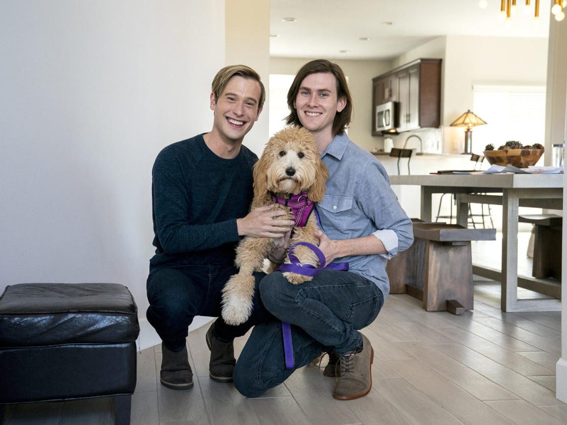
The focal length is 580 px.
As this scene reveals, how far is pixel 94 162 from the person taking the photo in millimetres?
2405

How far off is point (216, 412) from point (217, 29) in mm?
2048

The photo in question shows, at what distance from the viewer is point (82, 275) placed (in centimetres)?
241

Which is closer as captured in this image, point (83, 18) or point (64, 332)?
point (64, 332)

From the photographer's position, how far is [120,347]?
167cm

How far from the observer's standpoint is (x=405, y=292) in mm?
3858

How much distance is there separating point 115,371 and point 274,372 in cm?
51

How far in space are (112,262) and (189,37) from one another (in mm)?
1141

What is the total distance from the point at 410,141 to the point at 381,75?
4.48ft

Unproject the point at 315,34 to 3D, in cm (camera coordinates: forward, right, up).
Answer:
(853, 47, 263)

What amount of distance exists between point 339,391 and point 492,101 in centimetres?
779

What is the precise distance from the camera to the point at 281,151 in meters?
1.79

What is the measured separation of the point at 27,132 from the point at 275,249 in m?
1.10

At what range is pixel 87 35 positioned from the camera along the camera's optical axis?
2.36 metres

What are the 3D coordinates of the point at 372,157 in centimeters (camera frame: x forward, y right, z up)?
(200, 31, 19)

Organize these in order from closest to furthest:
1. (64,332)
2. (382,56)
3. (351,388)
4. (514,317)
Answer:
(64,332)
(351,388)
(514,317)
(382,56)

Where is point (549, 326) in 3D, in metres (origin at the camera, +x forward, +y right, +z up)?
(2.98, 1.37, -0.59)

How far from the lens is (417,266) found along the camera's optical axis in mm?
3835

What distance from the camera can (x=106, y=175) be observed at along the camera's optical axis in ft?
8.03

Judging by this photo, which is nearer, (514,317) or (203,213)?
(203,213)

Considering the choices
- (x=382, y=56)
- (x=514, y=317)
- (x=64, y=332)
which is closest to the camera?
(x=64, y=332)

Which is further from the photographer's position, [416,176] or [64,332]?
[416,176]

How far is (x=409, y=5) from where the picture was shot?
23.0 feet
